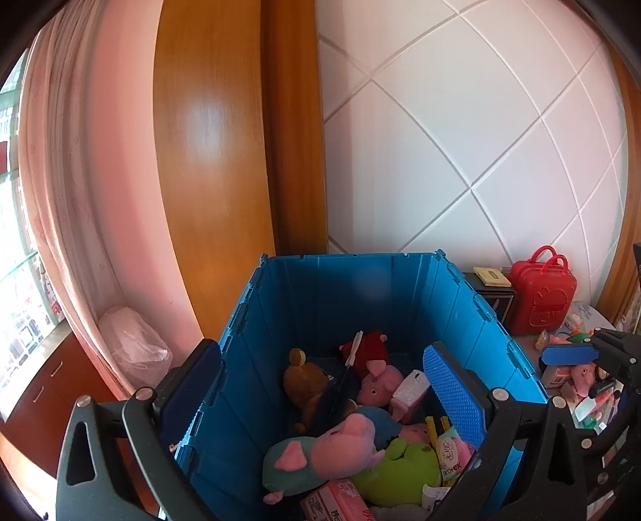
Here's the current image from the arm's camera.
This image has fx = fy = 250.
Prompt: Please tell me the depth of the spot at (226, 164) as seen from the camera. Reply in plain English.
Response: The distance from the camera to the spot at (226, 164) is 481 millimetres.

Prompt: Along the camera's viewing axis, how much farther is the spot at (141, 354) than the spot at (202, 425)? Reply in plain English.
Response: The spot at (141, 354) is more remote from the camera than the spot at (202, 425) by 539 millimetres.

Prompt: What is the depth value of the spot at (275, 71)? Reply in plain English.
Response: The camera is separated from the spot at (275, 71) by 407 millimetres.

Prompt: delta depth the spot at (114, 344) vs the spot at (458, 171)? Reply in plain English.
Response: From the viewpoint, the spot at (114, 344) is farther than the spot at (458, 171) by approximately 98 millimetres.

